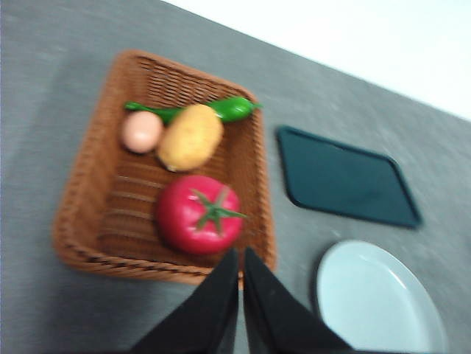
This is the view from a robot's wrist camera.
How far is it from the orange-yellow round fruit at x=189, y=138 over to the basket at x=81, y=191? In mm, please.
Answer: About 125 mm
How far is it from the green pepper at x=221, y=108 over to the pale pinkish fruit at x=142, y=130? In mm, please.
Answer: About 115 mm
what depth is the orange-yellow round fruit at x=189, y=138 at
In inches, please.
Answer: About 14.3 in
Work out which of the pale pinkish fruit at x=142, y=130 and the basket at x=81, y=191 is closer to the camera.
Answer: The basket
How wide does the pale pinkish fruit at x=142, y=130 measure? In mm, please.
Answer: About 41 mm
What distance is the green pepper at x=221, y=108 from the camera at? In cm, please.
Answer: About 44.0 cm
